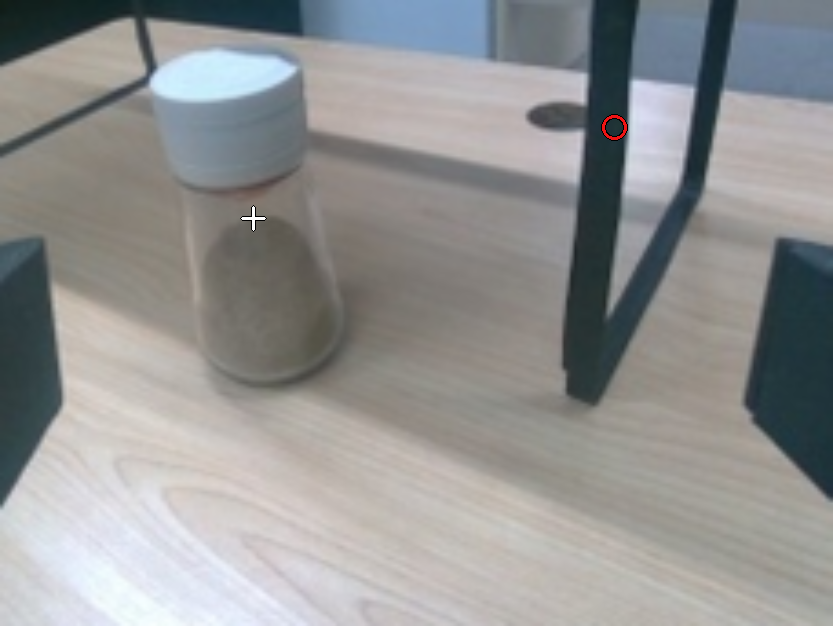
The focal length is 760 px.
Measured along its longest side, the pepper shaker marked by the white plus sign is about 16.7 centimetres.
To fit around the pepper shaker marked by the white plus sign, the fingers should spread 6.2 centimetres.
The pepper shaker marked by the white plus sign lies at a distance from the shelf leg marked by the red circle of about 15.7 centimetres.
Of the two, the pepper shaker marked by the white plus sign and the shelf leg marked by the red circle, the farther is the pepper shaker.
